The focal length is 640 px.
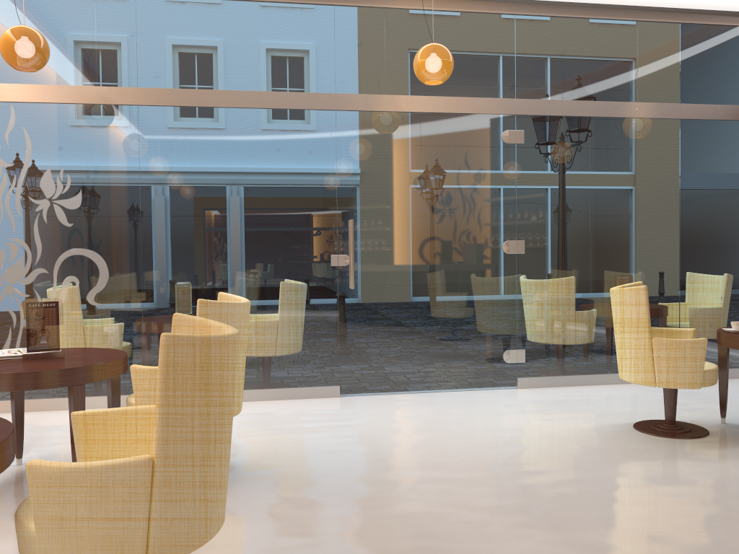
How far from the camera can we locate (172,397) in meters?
1.77

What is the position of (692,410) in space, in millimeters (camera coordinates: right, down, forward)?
(2519, 1039, 4993)

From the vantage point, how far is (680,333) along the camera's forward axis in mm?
4669

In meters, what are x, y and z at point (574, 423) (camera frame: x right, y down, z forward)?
(1.48, 1.06, 4.63)

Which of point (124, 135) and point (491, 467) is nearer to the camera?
point (491, 467)

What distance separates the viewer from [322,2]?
18.0ft

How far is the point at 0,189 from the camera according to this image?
512 cm

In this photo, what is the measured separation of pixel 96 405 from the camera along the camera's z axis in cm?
528

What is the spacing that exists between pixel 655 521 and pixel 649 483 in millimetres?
514

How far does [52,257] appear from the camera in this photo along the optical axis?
5.20 metres

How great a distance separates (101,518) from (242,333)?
183 centimetres

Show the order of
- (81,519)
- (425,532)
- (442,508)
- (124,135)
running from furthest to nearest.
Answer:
(124,135) > (442,508) > (425,532) > (81,519)

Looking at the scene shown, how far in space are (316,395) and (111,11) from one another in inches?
142

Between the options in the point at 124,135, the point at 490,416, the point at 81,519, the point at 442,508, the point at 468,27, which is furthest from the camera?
the point at 468,27

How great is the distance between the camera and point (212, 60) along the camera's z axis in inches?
211

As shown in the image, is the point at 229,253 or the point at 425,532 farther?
the point at 229,253

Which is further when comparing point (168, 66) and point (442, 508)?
point (168, 66)

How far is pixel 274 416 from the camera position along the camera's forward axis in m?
4.94

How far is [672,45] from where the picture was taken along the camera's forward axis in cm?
603

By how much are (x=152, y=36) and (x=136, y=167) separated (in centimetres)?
109

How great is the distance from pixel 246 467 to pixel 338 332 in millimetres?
2011

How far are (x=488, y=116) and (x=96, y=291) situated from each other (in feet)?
12.1

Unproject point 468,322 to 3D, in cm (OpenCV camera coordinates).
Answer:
(90, 41, 578)
